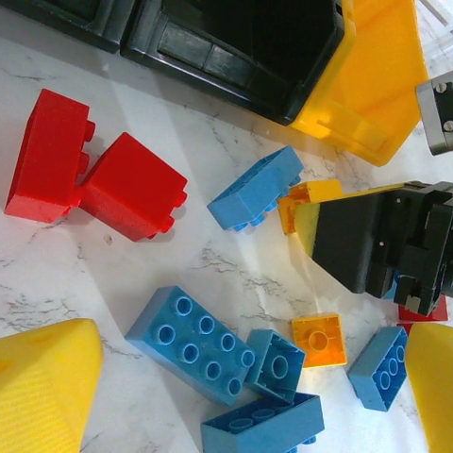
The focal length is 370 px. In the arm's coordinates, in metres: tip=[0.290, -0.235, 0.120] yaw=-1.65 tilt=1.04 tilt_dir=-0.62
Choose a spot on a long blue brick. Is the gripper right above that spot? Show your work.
Long blue brick: pixel (266, 425)
Spot straight below the gripper: (101, 339)
Gap right in the image: about 0.077 m
Gap up in the image: about -0.040 m
Image right, in the arm's axes = (cos(yaw), sin(yaw)) = (cos(-1.65), sin(-1.65)) = (-0.079, -0.997)
Image up, in the arm's axes = (-sin(yaw), cos(yaw)) = (0.997, -0.079)
Move = gap right * image right + gap up * image up = 0.077 * (-0.079, -0.997) + (-0.040) * (0.997, -0.079) = (-0.046, -0.074) m
Target = tip + move = (0.290, -0.235) + (-0.046, -0.074) = (0.244, -0.309) m
Distance to move = sqrt((-0.046)^2 + (-0.074)^2) = 0.087 m
Lined up (within 0.02 m)? 0.087 >= 0.02, so no
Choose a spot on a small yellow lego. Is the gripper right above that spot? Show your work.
Small yellow lego: pixel (317, 334)
Spot straight below the gripper: (101, 339)
Gap right in the image: about 0.137 m
Gap up in the image: about 0.007 m
Image right, in the arm's axes = (cos(yaw), sin(yaw)) = (cos(-1.65), sin(-1.65)) = (-0.079, -0.997)
Image up, in the arm's axes = (-sin(yaw), cos(yaw)) = (0.997, -0.079)
Move = gap right * image right + gap up * image up = 0.137 * (-0.079, -0.997) + 0.007 * (0.997, -0.079) = (-0.004, -0.137) m
Target = tip + move = (0.290, -0.235) + (-0.004, -0.137) = (0.286, -0.372) m
Distance to move = sqrt((-0.004)^2 + (-0.137)^2) = 0.137 m
Lined up (within 0.02 m)? 0.137 >= 0.02, so no
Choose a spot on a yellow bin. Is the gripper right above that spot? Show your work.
Yellow bin: pixel (376, 42)
Spot straight below the gripper: (101, 339)
Gap right in the image: about 0.200 m
Gap up in the image: about 0.271 m
Image right, in the arm's axes = (cos(yaw), sin(yaw)) = (cos(-1.65), sin(-1.65)) = (-0.079, -0.997)
Image up, in the arm's axes = (-sin(yaw), cos(yaw)) = (0.997, -0.079)
Move = gap right * image right + gap up * image up = 0.200 * (-0.079, -0.997) + 0.271 * (0.997, -0.079) = (0.254, -0.221) m
Target = tip + move = (0.290, -0.235) + (0.254, -0.221) = (0.544, -0.456) m
Distance to move = sqrt(0.254^2 + (-0.221)^2) = 0.337 m
Lined up (within 0.02 m)? 0.337 >= 0.02, so no
